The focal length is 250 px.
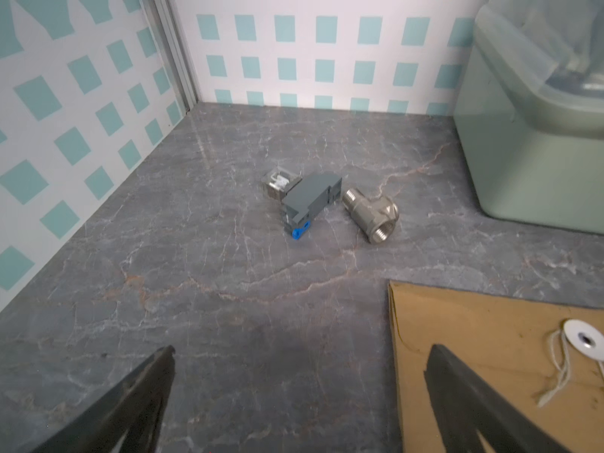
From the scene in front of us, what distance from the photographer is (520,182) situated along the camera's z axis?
19.1cm

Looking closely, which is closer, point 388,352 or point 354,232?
point 388,352

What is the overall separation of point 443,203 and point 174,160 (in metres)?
0.313

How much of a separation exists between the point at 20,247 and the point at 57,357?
0.152 m

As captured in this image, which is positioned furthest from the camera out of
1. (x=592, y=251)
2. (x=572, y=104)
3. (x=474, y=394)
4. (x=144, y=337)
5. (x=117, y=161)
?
(x=117, y=161)

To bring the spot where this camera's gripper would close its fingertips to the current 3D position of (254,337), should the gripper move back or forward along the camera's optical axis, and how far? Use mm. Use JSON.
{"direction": "forward", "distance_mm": 80}

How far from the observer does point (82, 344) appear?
0.176 m

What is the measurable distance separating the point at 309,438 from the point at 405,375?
65 mm

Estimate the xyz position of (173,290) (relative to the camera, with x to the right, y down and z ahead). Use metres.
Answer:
(-0.102, 0.047, 0.201)

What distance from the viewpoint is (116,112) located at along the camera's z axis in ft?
1.107

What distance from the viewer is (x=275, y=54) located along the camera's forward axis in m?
0.382

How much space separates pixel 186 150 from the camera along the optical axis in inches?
12.92

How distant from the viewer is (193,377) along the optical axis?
0.161m

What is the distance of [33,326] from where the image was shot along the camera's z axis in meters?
0.186

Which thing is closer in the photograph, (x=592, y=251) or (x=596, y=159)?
(x=596, y=159)

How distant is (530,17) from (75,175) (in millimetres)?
461

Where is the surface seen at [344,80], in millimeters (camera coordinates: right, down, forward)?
(66, -213, 389)

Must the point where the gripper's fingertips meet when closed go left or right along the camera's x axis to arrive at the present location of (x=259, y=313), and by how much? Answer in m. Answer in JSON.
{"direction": "left", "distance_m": 0.030}

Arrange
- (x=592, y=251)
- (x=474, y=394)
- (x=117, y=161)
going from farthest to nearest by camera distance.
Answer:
1. (x=117, y=161)
2. (x=592, y=251)
3. (x=474, y=394)

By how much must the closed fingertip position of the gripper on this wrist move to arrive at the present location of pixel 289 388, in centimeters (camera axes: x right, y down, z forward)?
(-0.7, 4.4, 6.0)

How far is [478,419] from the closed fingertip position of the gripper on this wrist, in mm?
55

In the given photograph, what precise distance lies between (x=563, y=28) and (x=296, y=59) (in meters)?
0.313

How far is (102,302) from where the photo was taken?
0.643 ft

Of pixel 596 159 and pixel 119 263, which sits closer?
pixel 596 159

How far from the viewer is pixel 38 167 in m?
0.259

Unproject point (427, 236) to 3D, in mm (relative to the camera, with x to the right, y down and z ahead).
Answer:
(113, 8, 229)

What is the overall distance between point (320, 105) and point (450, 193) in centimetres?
25.5
